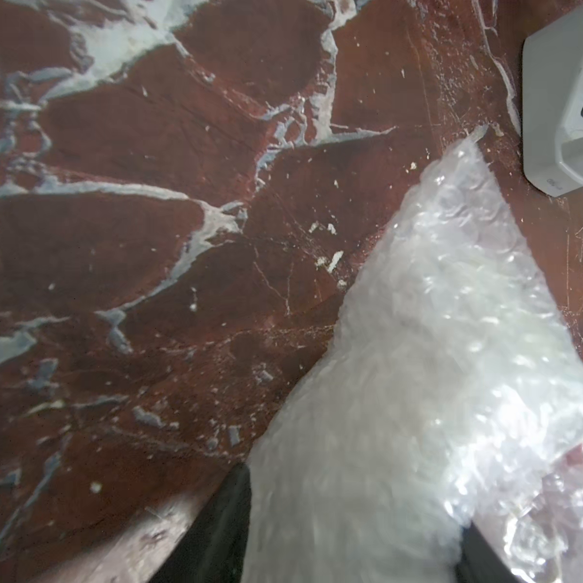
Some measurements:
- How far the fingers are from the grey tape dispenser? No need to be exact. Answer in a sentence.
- Distance from the claw tips to the grey tape dispenser is estimated at 28cm.
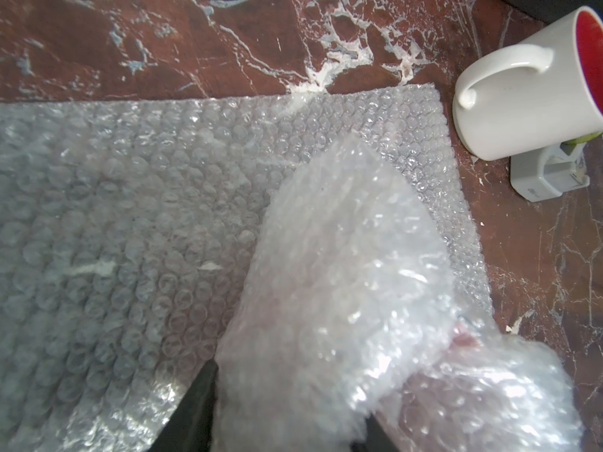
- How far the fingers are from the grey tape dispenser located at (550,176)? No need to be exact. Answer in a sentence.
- Distance from the claw tips to the grey tape dispenser located at (550,176) is estimated at 34cm.
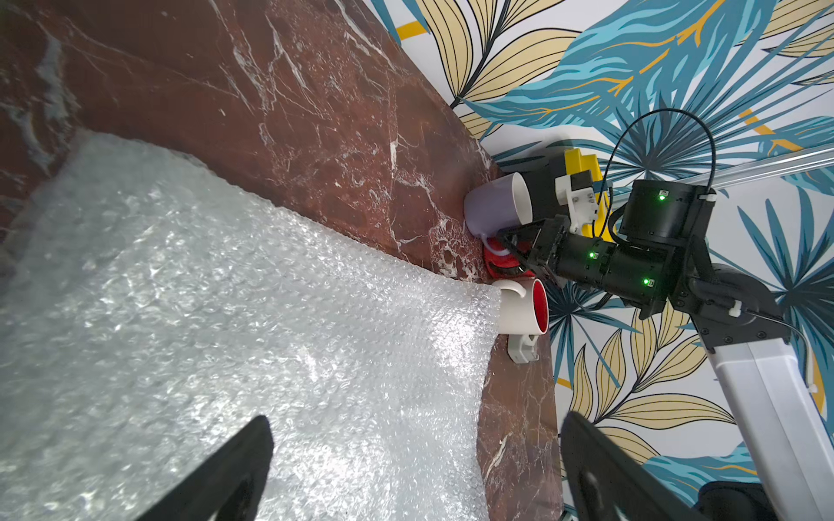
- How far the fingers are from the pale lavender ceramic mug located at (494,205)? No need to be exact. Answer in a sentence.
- Distance from the claw tips to the pale lavender ceramic mug located at (494,205) is estimated at 39cm.
